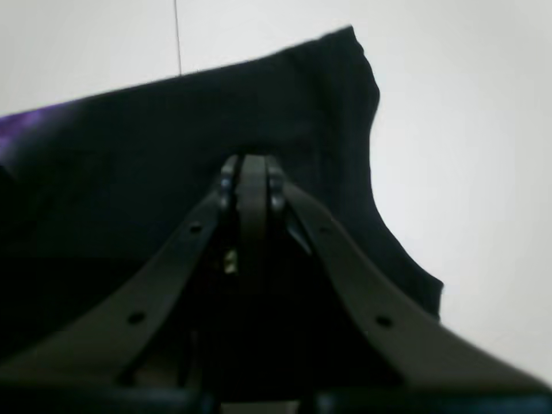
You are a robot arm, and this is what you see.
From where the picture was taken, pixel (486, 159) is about 22.6 centimeters away.
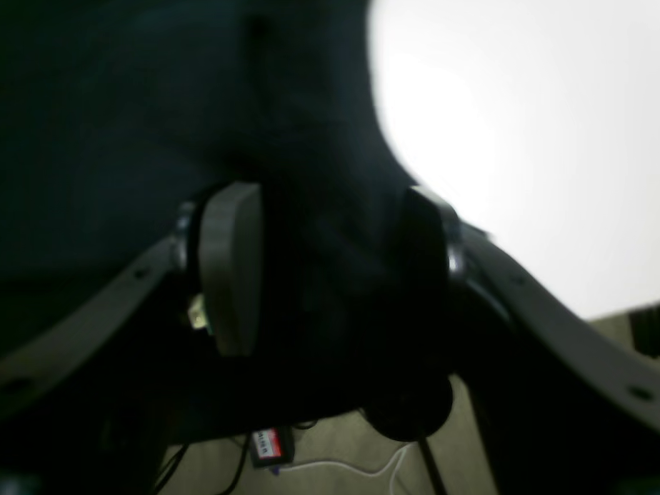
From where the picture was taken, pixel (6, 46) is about 16.2 centimeters away.
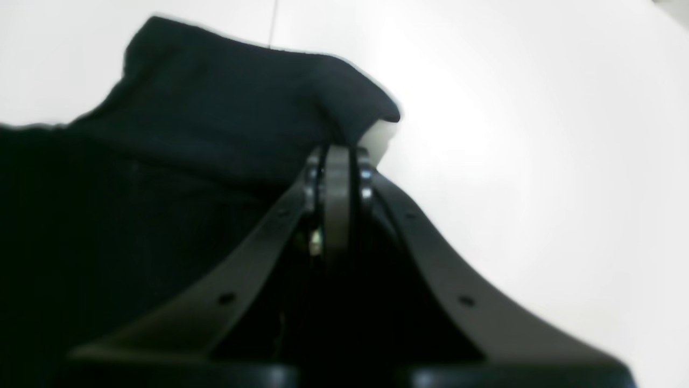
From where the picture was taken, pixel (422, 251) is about 7.1 centimeters away.
